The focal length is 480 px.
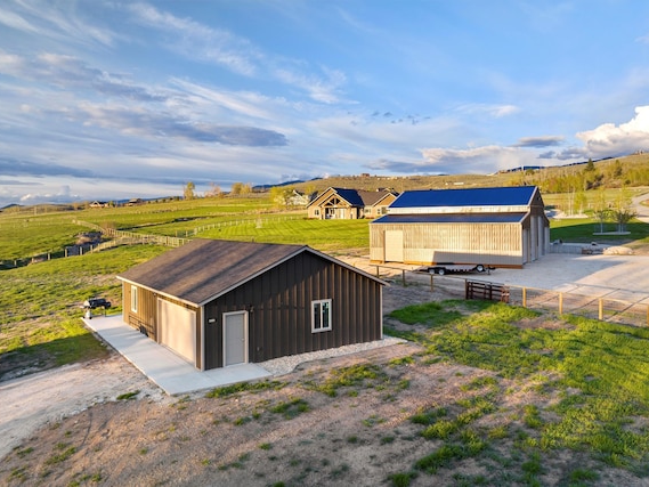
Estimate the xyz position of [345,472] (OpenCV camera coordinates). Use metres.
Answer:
(0.41, 4.53, 9.39)

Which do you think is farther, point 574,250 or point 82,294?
point 574,250

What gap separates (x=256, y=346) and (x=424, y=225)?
27565mm

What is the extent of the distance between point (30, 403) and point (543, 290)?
2611 cm

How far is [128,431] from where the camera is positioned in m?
11.5

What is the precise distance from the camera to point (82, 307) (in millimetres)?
28176

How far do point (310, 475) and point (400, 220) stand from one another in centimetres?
3565

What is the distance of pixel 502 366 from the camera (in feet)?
51.5

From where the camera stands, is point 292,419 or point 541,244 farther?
point 541,244

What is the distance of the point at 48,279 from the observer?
3965cm

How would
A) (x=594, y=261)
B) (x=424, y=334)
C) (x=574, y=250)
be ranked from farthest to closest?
(x=574, y=250), (x=594, y=261), (x=424, y=334)

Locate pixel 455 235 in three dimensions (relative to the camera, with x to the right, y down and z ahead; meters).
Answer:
(11.06, -0.67, 40.16)

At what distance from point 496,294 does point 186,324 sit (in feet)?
55.9

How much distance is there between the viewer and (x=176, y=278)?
19761mm

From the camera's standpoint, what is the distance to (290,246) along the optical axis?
60.0 feet

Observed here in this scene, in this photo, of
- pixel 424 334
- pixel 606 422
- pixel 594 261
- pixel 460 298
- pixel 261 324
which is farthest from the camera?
pixel 594 261

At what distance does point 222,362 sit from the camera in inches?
645

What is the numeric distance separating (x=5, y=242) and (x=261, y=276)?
251 ft

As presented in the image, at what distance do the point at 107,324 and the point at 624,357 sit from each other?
73.7 ft

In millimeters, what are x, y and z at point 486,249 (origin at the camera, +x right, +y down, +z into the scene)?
(13209, 472, 38862)

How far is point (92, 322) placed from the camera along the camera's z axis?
24.4 meters

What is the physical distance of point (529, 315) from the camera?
22.3 meters

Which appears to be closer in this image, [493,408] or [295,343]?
[493,408]
